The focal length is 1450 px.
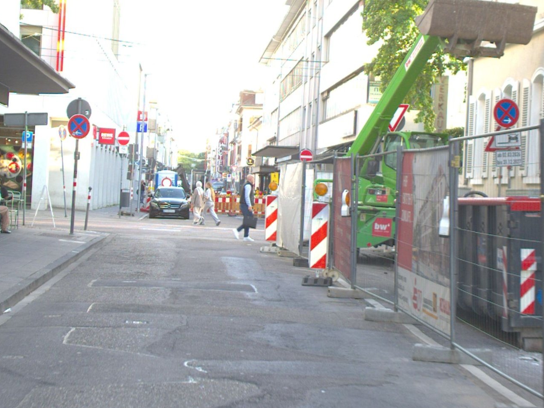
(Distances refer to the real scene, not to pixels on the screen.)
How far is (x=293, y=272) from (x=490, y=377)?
12.9 m

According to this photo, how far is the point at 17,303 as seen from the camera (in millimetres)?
16586

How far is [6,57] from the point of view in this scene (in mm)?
27355

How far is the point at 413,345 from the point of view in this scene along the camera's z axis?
48.5ft

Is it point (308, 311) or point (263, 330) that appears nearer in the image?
point (263, 330)

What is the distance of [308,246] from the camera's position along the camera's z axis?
90.6 feet

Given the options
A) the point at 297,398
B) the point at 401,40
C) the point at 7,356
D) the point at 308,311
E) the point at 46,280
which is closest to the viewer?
the point at 297,398

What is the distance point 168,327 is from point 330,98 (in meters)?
65.4

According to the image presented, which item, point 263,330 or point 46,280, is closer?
point 263,330

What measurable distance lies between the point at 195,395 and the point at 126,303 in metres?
7.24

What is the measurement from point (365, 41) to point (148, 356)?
52.9 meters

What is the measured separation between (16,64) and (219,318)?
14.1 meters

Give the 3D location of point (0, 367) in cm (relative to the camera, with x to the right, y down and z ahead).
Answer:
(-223, 134, 1185)

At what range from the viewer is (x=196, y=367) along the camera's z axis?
12.2 m

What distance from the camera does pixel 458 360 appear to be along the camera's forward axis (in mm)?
13066

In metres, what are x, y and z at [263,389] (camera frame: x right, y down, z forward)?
(-0.06, 1.39, 11.02)

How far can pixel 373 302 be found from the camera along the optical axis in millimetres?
19951

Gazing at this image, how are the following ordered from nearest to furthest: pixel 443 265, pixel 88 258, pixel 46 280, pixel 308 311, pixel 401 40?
pixel 443 265, pixel 308 311, pixel 46 280, pixel 88 258, pixel 401 40

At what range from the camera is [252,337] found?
1446cm

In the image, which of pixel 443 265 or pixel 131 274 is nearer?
pixel 443 265

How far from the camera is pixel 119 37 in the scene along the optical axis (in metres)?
71.4

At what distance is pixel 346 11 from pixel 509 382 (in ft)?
205

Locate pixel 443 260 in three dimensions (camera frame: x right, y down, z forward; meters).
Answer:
(1.68, 0.55, 14.37)
